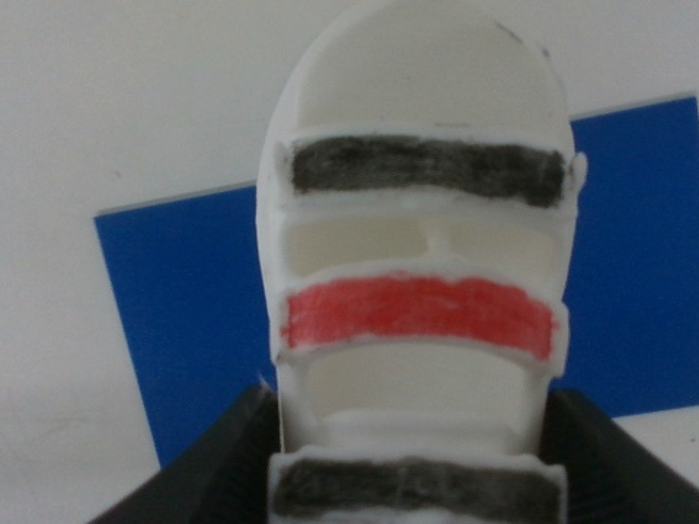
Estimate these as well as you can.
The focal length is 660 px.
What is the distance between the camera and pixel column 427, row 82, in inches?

about 3.7 inches

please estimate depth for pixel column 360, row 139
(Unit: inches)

about 3.5 inches

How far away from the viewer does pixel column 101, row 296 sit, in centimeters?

about 22.2 centimeters

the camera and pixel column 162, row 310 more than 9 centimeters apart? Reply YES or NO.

YES

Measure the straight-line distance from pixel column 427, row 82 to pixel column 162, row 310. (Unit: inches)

about 6.1 inches

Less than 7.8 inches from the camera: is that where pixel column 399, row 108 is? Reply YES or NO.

YES

